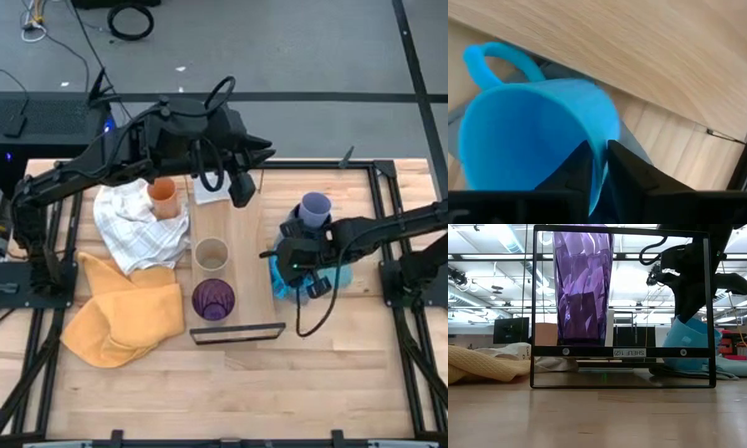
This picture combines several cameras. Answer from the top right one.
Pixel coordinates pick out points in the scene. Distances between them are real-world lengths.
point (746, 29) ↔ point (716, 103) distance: 9 centimetres.
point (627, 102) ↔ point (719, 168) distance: 21 centimetres.
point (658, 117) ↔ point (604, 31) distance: 14 centimetres.
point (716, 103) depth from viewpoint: 24 centimetres.
